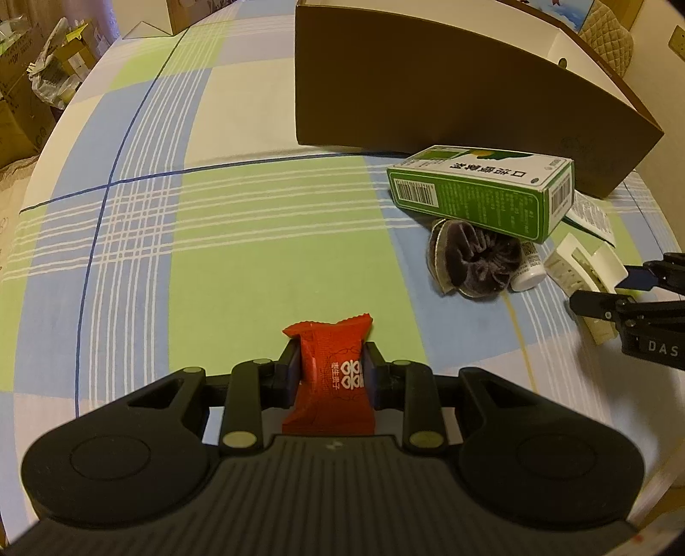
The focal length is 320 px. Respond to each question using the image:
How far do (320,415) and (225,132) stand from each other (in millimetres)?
234

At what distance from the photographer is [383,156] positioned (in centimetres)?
24.8

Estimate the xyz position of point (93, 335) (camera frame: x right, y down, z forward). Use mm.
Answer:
(-157, 42, 162)

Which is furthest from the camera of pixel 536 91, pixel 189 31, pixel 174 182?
pixel 189 31

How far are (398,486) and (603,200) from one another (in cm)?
38.1

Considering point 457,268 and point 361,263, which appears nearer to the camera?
point 457,268

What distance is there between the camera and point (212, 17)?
0.375 meters

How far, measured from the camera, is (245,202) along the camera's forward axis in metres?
0.216

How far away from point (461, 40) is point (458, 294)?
0.164 m

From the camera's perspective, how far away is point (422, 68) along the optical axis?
171mm

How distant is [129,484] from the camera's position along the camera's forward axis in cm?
4.0

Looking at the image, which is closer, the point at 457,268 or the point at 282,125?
the point at 457,268

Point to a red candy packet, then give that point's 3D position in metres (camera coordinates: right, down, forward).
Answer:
(332, 372), at (-0.001, 0.045, 0.137)

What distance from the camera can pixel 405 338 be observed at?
18.1cm

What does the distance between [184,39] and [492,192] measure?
0.459 meters

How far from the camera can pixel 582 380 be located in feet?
0.558

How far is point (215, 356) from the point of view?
0.550ft

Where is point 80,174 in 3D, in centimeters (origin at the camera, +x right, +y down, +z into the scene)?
(-23.8, -9.2, 21.9)
